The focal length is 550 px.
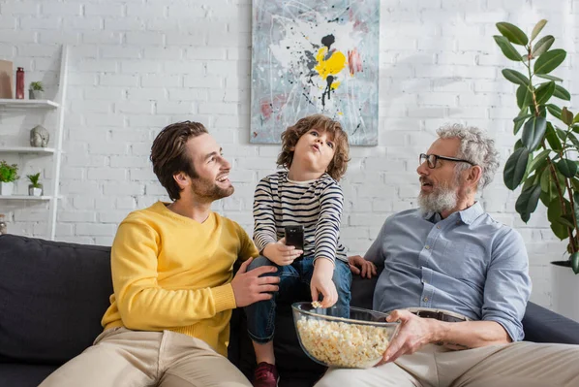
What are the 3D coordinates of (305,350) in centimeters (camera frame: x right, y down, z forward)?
(4, 42, 148)

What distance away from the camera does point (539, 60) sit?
3081 mm

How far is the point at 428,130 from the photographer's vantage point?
144 inches

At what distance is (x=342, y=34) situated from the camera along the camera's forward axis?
3602 millimetres

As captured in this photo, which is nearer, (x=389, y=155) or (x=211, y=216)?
(x=211, y=216)

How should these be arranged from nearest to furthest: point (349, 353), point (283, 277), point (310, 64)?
point (349, 353), point (283, 277), point (310, 64)

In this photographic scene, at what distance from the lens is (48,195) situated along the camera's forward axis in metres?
3.63

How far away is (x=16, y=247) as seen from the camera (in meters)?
1.88

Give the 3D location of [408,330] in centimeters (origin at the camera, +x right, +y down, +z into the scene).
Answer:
(33, 38, 154)

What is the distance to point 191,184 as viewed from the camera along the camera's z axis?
6.12 ft

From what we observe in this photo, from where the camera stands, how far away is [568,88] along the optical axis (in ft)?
12.1

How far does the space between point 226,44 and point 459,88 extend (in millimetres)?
1582

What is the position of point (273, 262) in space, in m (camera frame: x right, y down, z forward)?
(-0.05, 0.21, 1.69)

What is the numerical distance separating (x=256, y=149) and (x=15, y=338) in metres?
2.09

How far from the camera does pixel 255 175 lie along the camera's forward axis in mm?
3621

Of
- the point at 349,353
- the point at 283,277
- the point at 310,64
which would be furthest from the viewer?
the point at 310,64

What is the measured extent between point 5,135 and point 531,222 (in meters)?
3.59

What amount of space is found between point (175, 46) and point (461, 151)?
7.31ft

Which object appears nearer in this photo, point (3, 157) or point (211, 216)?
point (211, 216)

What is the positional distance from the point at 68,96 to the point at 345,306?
279 cm

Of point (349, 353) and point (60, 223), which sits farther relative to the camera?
point (60, 223)

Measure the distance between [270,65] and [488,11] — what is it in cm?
150

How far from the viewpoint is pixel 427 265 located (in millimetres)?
1928
